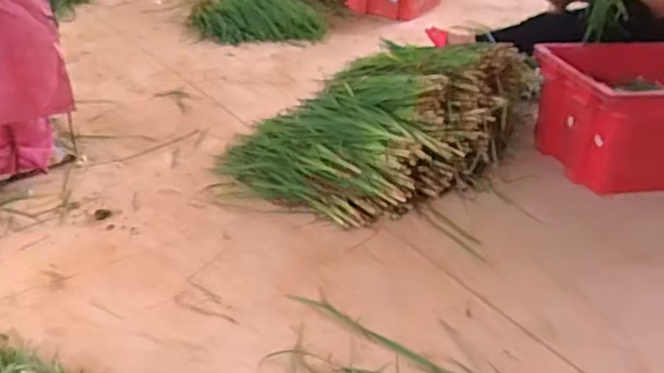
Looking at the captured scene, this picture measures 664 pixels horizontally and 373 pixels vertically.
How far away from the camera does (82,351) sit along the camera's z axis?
112.9 cm

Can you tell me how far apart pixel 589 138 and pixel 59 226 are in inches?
55.83

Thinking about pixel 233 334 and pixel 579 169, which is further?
pixel 579 169

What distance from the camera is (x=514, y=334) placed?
1243 millimetres

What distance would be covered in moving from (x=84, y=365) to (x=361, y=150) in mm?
878

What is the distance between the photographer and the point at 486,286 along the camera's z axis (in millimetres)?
1434

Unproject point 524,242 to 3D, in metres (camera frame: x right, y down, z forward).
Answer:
(0.506, 0.148, 1.633)

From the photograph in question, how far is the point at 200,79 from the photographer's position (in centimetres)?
231.5

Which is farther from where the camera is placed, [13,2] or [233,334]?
[13,2]

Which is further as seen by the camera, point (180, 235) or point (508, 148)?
point (508, 148)

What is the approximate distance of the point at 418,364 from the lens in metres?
1.134

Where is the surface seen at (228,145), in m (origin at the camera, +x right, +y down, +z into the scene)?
(-0.307, -0.121, 1.834)

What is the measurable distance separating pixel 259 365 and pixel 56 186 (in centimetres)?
84.0

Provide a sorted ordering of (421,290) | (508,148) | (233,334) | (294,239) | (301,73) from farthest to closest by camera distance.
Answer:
1. (301,73)
2. (508,148)
3. (294,239)
4. (421,290)
5. (233,334)

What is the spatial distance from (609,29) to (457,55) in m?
0.451

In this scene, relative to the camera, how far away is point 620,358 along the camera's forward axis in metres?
1.191

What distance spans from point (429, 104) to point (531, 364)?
78.7 cm

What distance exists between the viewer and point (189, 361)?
43.86 inches

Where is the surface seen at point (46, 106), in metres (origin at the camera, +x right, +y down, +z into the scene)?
(-0.702, -0.197, 1.519)

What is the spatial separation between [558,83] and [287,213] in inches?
35.08

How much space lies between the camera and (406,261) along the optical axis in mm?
1447

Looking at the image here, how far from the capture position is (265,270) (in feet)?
4.489

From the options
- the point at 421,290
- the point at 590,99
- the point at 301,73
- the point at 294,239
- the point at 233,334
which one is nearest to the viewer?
the point at 233,334
